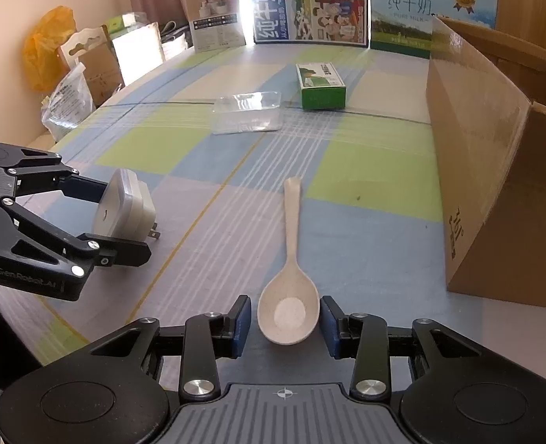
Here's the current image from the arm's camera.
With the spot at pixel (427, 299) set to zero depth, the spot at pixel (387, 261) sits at 24 mm.
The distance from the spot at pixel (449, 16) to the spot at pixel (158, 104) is 570 mm.
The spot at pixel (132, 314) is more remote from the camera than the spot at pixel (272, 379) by 33 mm.
